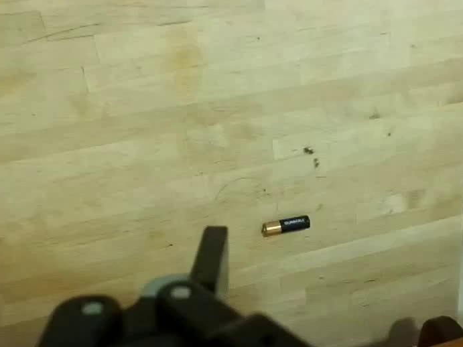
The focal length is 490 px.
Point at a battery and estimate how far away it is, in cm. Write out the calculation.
Location: (286, 225)
Opposite edges: (261, 230), (310, 221)
Size in the image = sqrt((310 - 261)^2 + (230 - 221)^2) = 50 px
True size ≈ 5.3 cm
Distance from the camera = focal length * true size / size in the image = 490 * 5.3 / 50 = 51.9 cm
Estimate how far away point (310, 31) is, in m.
0.455
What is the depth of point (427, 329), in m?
0.630
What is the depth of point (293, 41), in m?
0.454
